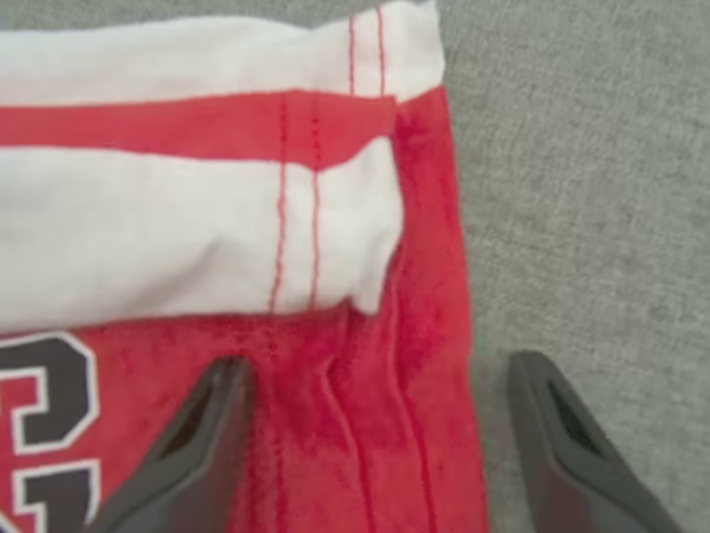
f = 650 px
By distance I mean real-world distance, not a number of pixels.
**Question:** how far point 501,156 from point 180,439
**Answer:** 7.4cm

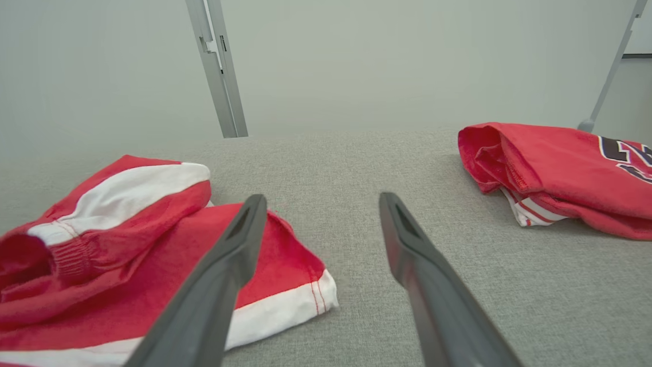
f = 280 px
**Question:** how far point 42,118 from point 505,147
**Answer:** 111.5cm

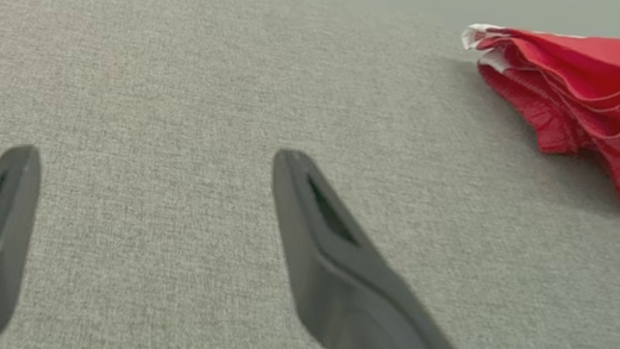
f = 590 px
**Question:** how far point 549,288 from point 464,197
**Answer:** 5.2cm

